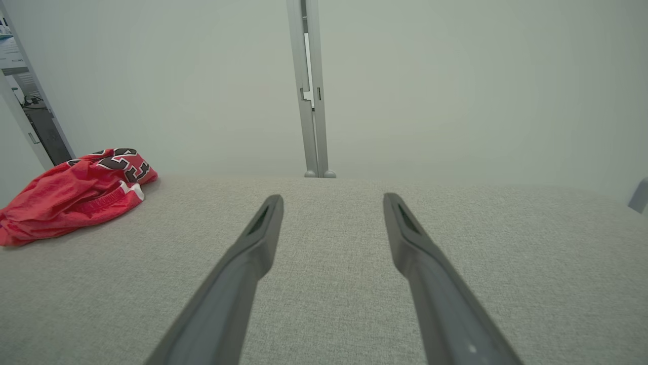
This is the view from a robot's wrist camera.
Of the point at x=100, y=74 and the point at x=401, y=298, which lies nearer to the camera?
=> point at x=401, y=298
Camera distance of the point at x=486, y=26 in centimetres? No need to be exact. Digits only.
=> 58
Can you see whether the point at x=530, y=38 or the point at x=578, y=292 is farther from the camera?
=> point at x=530, y=38
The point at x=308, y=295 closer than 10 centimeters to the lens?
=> no
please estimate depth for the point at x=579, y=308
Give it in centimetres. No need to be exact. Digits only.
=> 21
